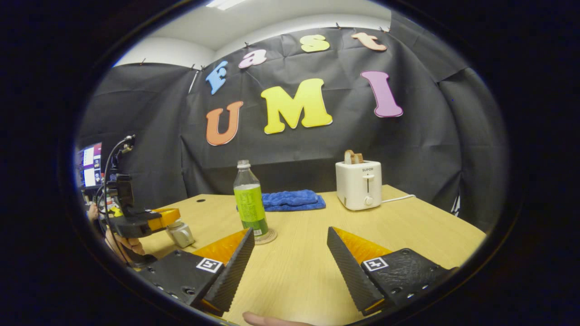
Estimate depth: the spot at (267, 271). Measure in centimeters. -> 19.0 cm
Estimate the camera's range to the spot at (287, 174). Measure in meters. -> 0.721 m
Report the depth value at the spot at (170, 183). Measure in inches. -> 31.9 in
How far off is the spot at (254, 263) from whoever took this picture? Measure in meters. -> 0.214 m
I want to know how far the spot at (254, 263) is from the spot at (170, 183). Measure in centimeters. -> 104.2 cm
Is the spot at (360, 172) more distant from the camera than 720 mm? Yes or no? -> no
